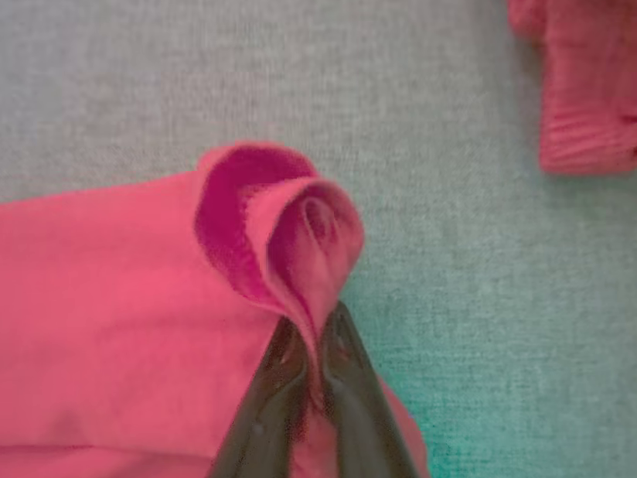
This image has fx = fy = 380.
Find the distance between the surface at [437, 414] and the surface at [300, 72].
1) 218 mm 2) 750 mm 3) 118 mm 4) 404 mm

3

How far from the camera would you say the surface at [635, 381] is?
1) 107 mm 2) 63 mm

1

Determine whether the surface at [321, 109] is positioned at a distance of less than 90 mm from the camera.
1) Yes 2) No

2

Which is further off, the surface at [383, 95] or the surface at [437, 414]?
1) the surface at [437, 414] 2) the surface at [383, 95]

2

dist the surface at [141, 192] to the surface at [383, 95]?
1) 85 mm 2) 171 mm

1

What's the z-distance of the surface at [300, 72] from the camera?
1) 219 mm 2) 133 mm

2

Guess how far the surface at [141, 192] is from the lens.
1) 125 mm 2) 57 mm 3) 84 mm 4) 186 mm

1

